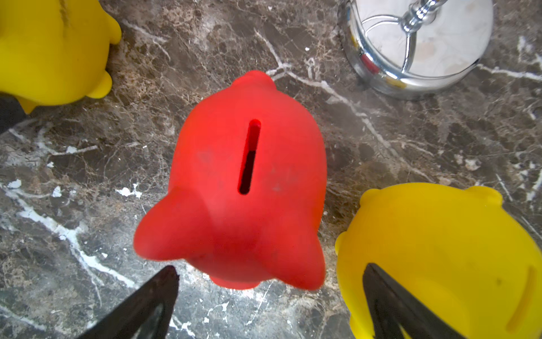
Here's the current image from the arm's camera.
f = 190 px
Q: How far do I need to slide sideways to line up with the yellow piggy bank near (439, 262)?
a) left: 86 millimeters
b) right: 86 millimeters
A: b
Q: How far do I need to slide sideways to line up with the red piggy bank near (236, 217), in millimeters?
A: left: 15 millimeters
